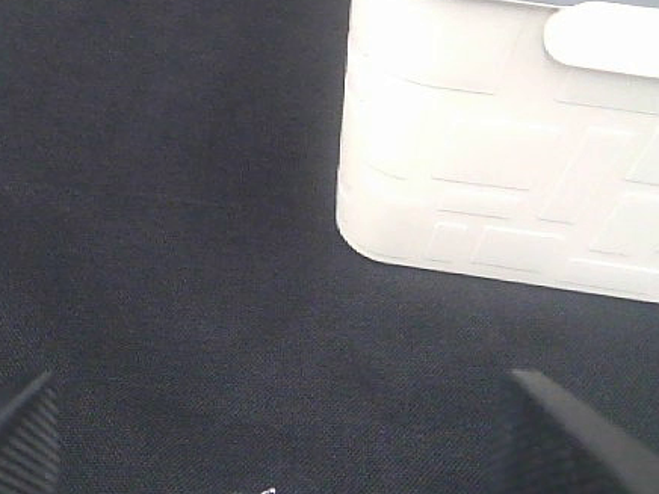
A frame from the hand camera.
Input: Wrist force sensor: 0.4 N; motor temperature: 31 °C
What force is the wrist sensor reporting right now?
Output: The wrist sensor is reporting a force of 0.4 N.
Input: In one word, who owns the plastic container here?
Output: Unknown
Input: Tell me if the white bin @ <547, 150> is beyond 40 cm from the camera.
Output: no
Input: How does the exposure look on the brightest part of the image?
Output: Very bright, nearly washed out
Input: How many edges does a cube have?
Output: Twelve edges
Input: What's the camera depth reading for the spot at <160, 32>? Give it in cm.
Output: roughly 44.9 cm
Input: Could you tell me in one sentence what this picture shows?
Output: A white plastic bin with a raised rectangular pattern sits on dark fabric, with the blurry tips of a gripper at the lower edges.
